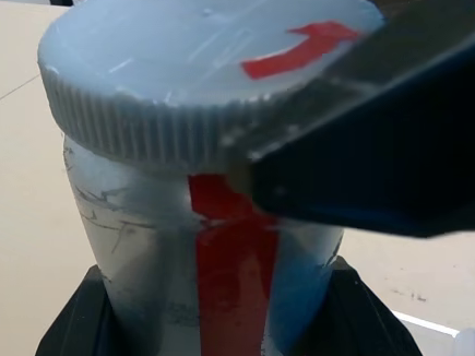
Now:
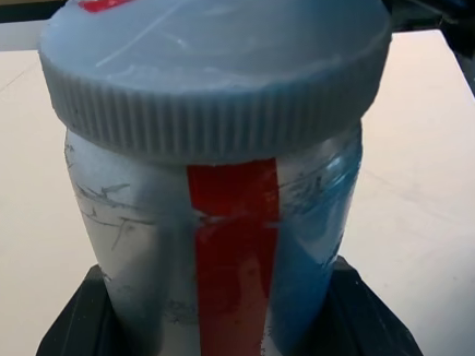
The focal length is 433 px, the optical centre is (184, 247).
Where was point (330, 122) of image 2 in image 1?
on the gripper
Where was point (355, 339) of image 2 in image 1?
on the gripper
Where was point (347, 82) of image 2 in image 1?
on the gripper
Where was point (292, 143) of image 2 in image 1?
on the gripper
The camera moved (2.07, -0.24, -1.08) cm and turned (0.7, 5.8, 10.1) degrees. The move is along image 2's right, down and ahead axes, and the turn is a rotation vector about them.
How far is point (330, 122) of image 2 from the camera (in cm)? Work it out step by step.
Same point in image 1: it moves with the camera, so can't triangulate
Estimated depth ≈ 5.7 cm
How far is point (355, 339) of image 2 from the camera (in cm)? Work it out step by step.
Same point in image 1: it moves with the camera, so can't triangulate
Estimated depth ≈ 8.3 cm
